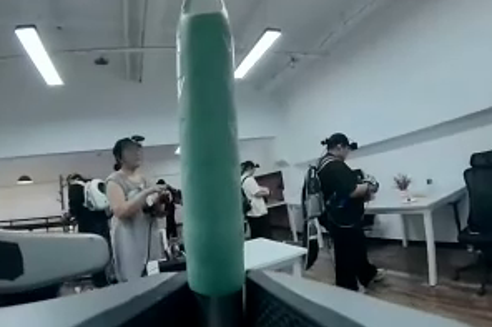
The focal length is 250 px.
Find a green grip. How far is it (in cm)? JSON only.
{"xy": [208, 131], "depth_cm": 9.5}
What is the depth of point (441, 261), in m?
2.104
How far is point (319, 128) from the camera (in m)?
4.183
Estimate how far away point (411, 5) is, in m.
2.335
